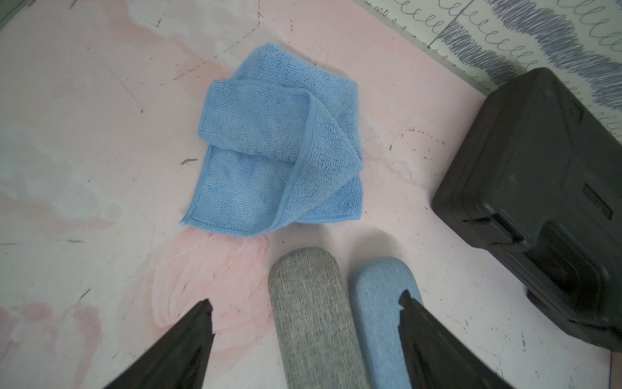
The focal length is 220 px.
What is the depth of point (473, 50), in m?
0.286
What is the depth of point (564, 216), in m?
0.203
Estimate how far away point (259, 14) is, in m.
0.237
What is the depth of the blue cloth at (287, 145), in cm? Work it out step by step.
Actual size ≈ 14.1 cm
Opposite edges: (198, 129), (362, 159)
Size in the image = √((362 − 198)² + (159 − 129)²) = 167 px
Depth = focal length × actual size / size in the image = 220 × 14.1 / 167 = 18.6 cm
